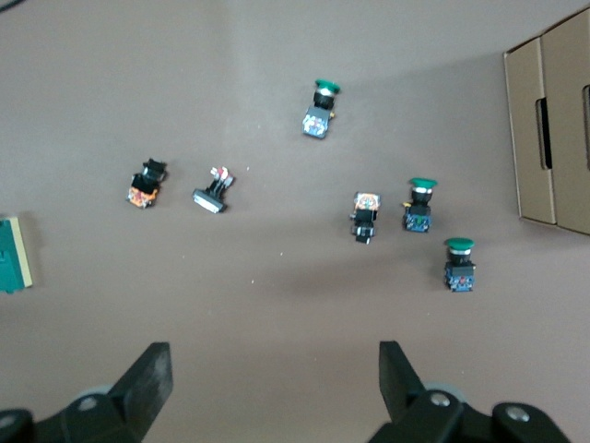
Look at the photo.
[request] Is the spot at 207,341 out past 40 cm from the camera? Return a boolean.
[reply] true
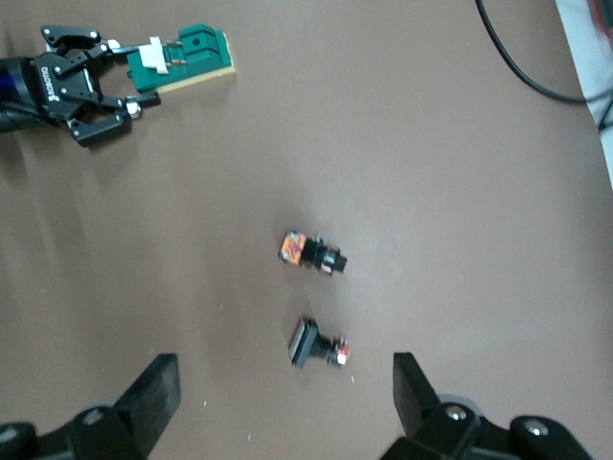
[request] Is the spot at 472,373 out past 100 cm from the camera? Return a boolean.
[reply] false
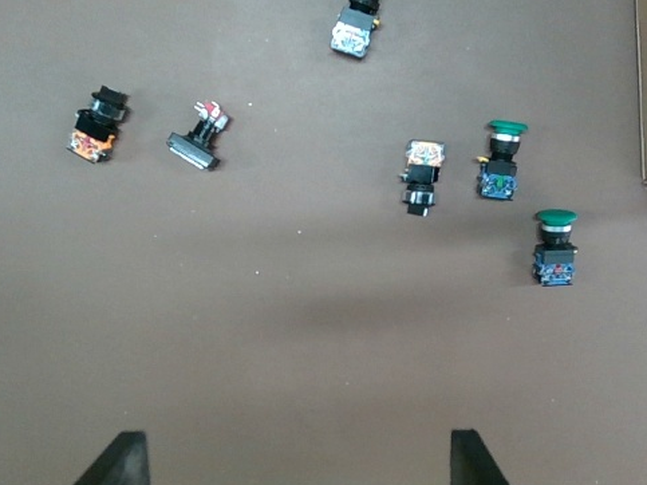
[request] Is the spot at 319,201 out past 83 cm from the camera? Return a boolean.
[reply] false
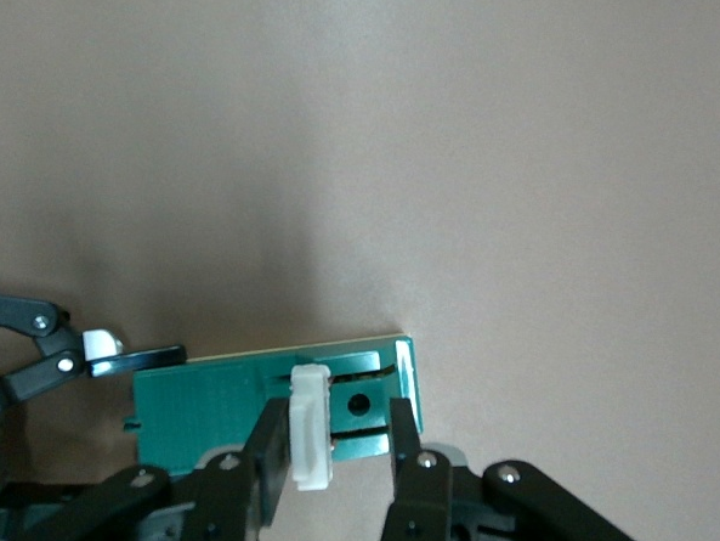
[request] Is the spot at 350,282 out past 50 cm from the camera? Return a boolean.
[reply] false
